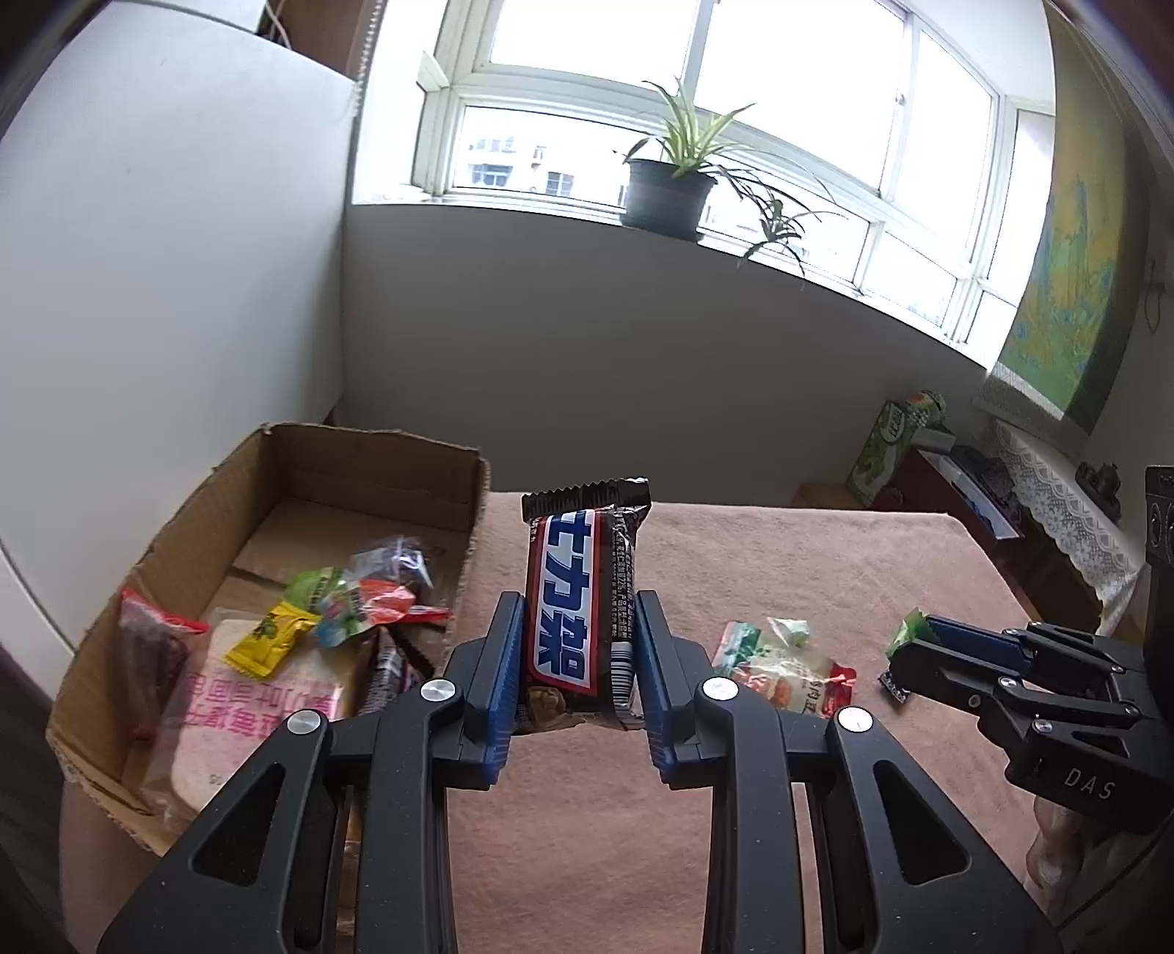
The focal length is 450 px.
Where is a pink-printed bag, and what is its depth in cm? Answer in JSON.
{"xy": [257, 704], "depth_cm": 12.6}
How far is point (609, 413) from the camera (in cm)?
77.8
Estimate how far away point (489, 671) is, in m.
0.08
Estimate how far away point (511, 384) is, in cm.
72.0
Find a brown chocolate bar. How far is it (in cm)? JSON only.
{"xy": [584, 609], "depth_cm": 10.2}
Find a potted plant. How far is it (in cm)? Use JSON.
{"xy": [672, 183], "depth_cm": 55.8}
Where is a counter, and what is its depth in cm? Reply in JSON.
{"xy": [808, 587], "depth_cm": 30.9}
